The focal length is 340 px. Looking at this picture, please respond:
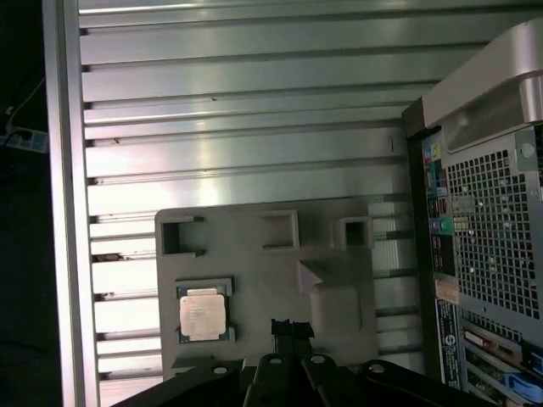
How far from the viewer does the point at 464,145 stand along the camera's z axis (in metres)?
0.27

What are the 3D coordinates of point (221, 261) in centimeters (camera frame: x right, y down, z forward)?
(-5.1, 5.4, 33.8)

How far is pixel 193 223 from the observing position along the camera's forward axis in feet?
1.11

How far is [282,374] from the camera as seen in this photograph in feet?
0.33

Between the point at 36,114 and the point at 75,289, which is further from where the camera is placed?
the point at 36,114

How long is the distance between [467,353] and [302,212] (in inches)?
8.11

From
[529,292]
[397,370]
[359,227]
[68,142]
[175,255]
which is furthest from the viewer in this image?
[68,142]

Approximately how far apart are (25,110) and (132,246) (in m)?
1.15

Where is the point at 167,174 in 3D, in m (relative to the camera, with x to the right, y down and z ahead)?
(-0.108, -0.035, 0.348)

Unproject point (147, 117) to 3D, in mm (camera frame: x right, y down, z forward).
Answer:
(-130, -94, 349)

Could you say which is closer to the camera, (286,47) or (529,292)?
(529,292)

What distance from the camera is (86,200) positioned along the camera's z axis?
0.35m

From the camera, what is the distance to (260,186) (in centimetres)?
34.8

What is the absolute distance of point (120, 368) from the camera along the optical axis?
1.109 ft

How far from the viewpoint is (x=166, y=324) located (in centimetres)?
33.3

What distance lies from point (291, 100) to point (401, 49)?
13.4 centimetres

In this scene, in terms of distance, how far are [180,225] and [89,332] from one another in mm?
143

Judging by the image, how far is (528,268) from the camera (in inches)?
8.32

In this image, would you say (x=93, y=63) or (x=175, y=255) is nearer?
(x=175, y=255)

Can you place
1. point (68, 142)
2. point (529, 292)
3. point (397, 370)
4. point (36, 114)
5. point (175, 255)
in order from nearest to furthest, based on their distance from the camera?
point (397, 370) < point (529, 292) < point (175, 255) < point (68, 142) < point (36, 114)

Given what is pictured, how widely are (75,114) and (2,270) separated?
1.09 metres

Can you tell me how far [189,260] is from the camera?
33.7 cm

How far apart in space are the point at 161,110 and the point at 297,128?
143mm
